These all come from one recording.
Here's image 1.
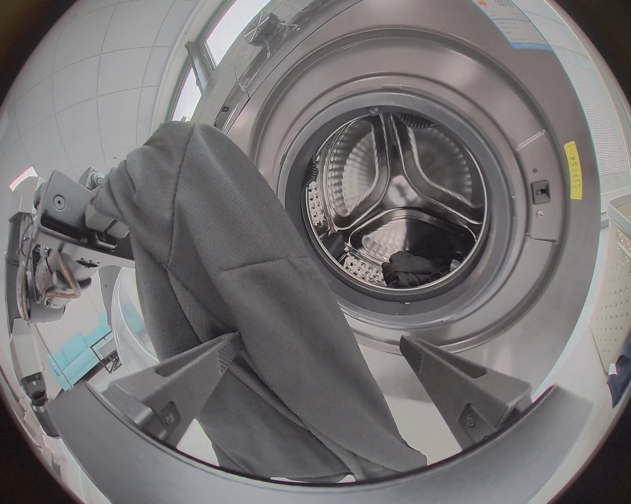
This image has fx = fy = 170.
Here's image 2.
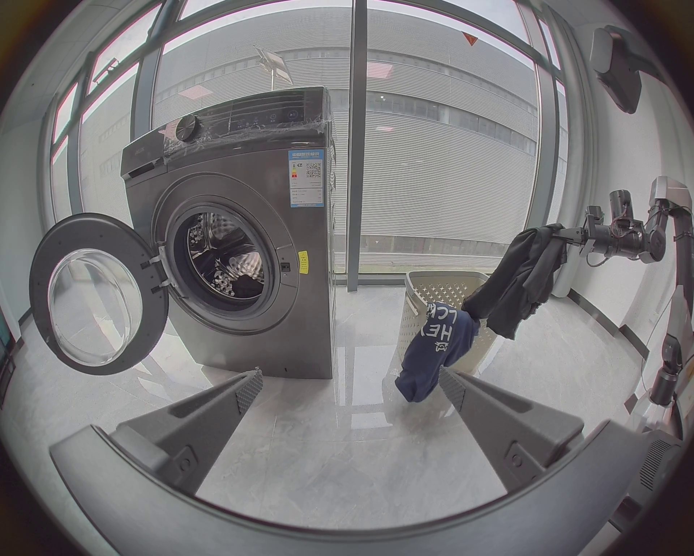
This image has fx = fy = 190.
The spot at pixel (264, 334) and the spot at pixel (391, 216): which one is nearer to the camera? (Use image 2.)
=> the spot at pixel (264, 334)
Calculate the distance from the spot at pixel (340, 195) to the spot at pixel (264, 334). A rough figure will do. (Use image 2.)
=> 84 cm
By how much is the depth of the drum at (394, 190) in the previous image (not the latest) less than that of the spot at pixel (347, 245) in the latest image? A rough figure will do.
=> 67 cm
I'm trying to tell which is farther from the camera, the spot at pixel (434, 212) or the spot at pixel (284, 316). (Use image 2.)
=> the spot at pixel (434, 212)
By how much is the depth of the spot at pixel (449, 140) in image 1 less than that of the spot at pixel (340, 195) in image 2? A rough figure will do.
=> 74 cm
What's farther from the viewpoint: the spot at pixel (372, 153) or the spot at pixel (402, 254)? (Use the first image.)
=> the spot at pixel (372, 153)
